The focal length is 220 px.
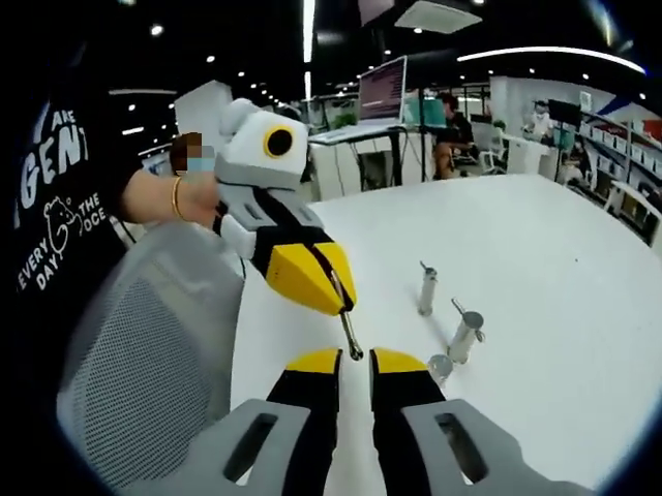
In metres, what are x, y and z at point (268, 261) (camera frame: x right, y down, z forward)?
(-0.044, 0.005, 0.120)

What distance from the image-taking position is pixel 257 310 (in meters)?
0.281

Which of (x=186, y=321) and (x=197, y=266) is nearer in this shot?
(x=186, y=321)

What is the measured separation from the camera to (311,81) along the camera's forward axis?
377.5cm

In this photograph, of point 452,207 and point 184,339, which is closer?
point 184,339

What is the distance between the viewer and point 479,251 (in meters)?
0.315

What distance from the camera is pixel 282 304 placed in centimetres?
28.6

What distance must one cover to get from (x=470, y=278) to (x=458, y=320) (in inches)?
3.17

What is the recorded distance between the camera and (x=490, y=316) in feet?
0.697

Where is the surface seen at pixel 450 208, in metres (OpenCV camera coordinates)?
(0.244, -0.102, 0.460)

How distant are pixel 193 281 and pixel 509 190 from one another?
820 millimetres

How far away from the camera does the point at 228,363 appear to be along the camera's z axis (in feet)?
0.848

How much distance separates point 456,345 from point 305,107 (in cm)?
496.0

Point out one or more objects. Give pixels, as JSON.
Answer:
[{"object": "loose cotter pin", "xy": [352, 335]}]

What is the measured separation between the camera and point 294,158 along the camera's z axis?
0.563 ft

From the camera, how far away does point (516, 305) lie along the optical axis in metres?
0.213

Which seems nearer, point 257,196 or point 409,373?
point 409,373

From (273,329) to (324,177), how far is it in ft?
6.449
